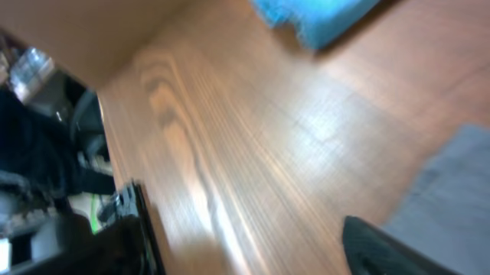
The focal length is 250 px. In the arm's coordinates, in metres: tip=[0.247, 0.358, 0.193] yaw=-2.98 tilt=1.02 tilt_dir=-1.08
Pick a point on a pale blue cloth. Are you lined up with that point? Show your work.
Pale blue cloth: pixel (322, 18)
Going straight down, the gripper lands at: (336, 257)
Gap right in the image ≈ 0.040 m (measured parallel to the ground, though from here the point appears left of the landing spot)
Gap up in the image ≈ 0.293 m
Image right, in the arm's axes = (cos(yaw), sin(yaw)) = (cos(-2.98), sin(-2.98)) = (-0.987, -0.161)
Image up, in the arm's axes = (-sin(yaw), cos(yaw)) = (0.161, -0.987)
Move = gap right · image right + gap up · image up = 0.040 · (-0.987, -0.161) + 0.293 · (0.161, -0.987) = (0.008, -0.296) m
Goal = tip + move = (0.247, 0.358) + (0.008, -0.296) = (0.255, 0.062) m
Length of the move = √(0.008² + (-0.296)²) = 0.296 m
Lined up (within 0.02 m)? 0.296 ≥ 0.02, so no
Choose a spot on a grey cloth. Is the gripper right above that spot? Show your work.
Grey cloth: pixel (439, 221)
Going straight down, the gripper lands at: (336, 257)
Gap right in the image ≈ 0.096 m
Gap up in the image ≈ 0.028 m
Image right, in the arm's axes = (cos(yaw), sin(yaw)) = (cos(-2.98), sin(-2.98)) = (-0.987, -0.161)
Image up, in the arm's axes = (-sin(yaw), cos(yaw)) = (0.161, -0.987)
Move = gap right · image right + gap up · image up = 0.096 · (-0.987, -0.161) + 0.028 · (0.161, -0.987) = (-0.090, -0.043) m
Goal = tip + move = (0.247, 0.358) + (-0.090, -0.043) = (0.157, 0.315) m
Length of the move = √((-0.090)² + (-0.043)²) = 0.100 m
Lined up (within 0.02 m)? 0.100 ≥ 0.02, so no
